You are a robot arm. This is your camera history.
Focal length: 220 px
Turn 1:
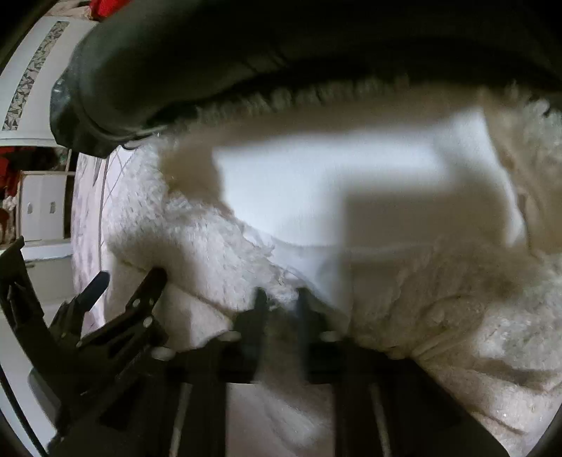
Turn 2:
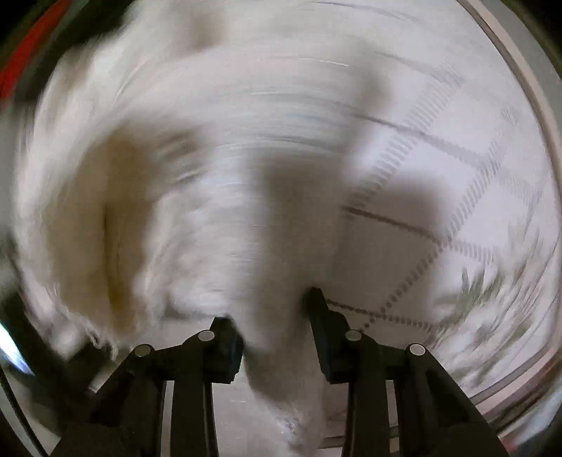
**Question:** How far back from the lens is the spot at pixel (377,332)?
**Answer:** That's 0.105 metres.

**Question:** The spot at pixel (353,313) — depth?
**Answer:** 0.106 metres from the camera.

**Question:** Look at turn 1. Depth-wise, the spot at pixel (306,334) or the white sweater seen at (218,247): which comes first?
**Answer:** It's the spot at pixel (306,334).

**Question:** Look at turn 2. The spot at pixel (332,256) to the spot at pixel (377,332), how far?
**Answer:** Looks like 0.053 metres.

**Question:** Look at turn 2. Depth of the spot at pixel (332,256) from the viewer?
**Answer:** 0.102 metres.

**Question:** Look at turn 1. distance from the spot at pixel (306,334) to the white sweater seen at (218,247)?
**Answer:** Just about 0.058 metres.

